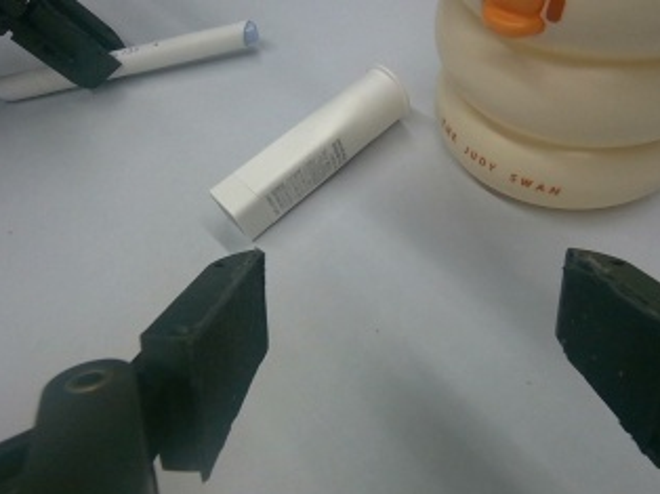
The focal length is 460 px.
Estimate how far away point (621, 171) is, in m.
0.15
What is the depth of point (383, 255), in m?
0.17
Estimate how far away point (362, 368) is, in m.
0.15
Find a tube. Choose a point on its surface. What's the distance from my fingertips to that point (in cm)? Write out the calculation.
Where the fingertips would meet: at (408, 286), depth: about 11.2 cm
Tube: at (307, 152), depth: about 17.5 cm
Ahead = object depth - fingertip depth = 17.5 - 11.2 = 6.3 cm
Right of the fingertips: about -3.4 cm
Down from the fingertips: about -4.7 cm
Total distance = sqrt(ahead^2 + right^2 + down^2) = sqrt(6.3^2 + (-3.4)^2 + (-4.7)^2) = 8.6 cm
